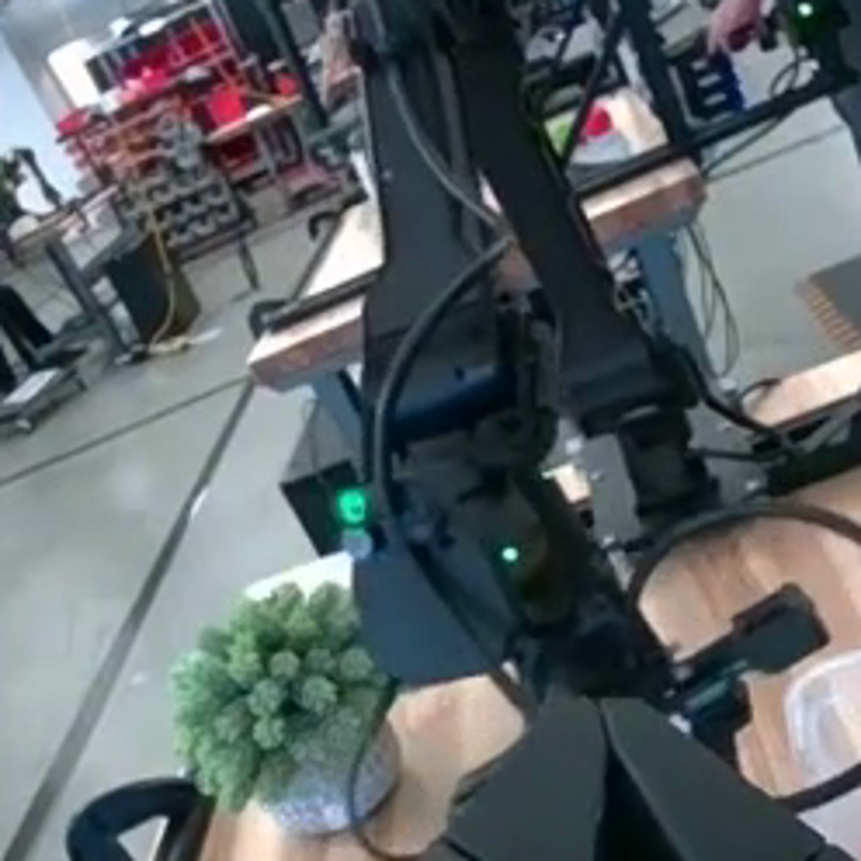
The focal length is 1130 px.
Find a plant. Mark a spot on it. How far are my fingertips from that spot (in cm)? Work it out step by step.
Where the fingertips would meet: at (615, 758), depth: about 11.0 cm
Plant: at (276, 685), depth: about 61.2 cm
Ahead = object depth - fingertip depth = 61.2 - 11.0 = 50.2 cm
Right of the fingertips: about -13.8 cm
Down from the fingertips: about 4.8 cm
Distance = sqrt(ahead^2 + right^2 + down^2) = sqrt(50.2^2 + (-13.8)^2 + 4.8^2) = 52.3 cm
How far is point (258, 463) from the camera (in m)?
3.533
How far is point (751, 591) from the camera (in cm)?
70.5
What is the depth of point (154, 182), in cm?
505.9
